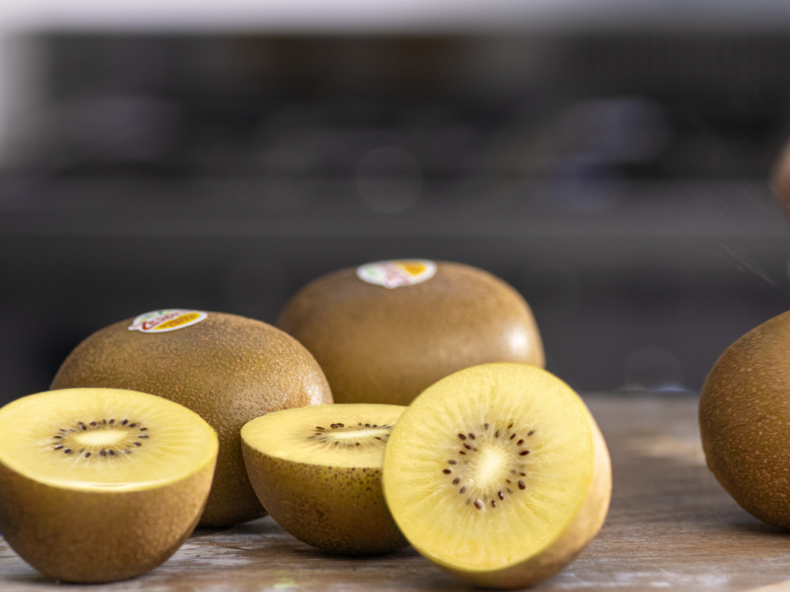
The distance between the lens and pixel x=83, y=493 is 0.555 m.
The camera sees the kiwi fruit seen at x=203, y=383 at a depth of 0.610 m.
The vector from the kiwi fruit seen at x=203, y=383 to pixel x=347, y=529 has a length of 0.058 m.
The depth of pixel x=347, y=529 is 0.585 m.
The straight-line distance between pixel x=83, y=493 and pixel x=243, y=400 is 0.064 m.
